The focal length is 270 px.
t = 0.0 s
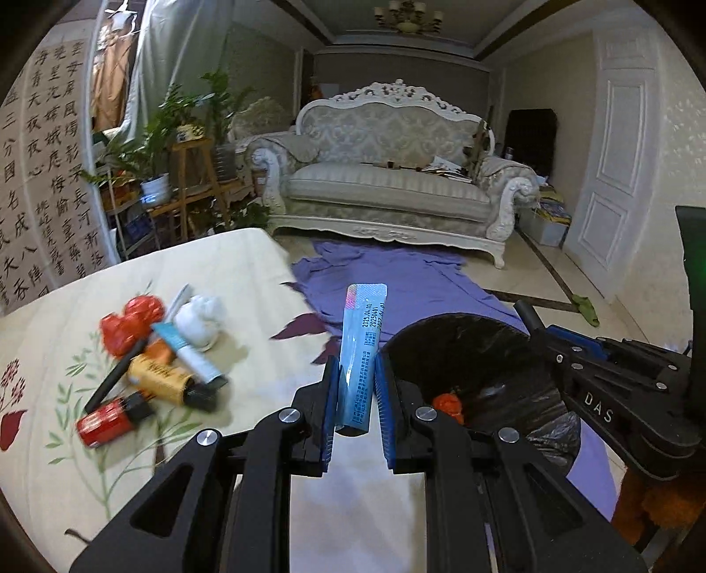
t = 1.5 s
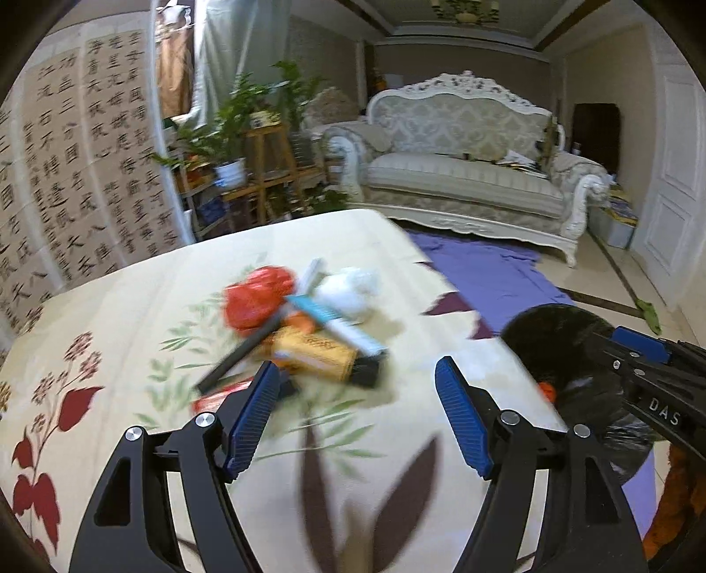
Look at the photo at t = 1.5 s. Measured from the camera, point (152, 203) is 82.0cm away.
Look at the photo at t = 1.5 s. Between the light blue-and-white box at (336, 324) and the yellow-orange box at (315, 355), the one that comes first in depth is the yellow-orange box.
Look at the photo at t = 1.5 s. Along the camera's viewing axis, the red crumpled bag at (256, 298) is 19.3cm out.
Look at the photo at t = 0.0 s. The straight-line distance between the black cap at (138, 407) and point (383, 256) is 153.9cm.
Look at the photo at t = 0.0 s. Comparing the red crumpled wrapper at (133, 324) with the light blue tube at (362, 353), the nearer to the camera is the light blue tube.
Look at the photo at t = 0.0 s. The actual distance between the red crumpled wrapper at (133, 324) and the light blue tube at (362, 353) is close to 19.7cm.
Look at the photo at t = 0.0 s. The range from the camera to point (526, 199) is 136.8cm.
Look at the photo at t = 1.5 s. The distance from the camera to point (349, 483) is 12.2cm.
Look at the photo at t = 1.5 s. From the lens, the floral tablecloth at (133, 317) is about 23.7cm away.
